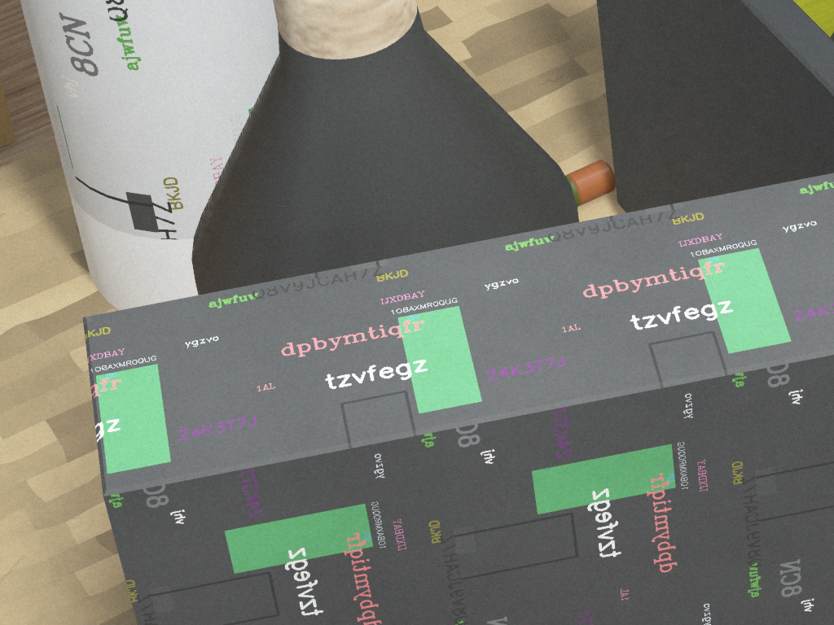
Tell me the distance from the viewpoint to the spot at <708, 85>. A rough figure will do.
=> ~0.96 m
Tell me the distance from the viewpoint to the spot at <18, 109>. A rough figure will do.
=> ~2.56 m
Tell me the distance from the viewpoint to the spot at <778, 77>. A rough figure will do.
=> ~0.90 m
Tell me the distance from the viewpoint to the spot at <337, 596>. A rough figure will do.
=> ~0.64 m
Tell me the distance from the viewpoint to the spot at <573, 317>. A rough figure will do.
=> ~0.63 m
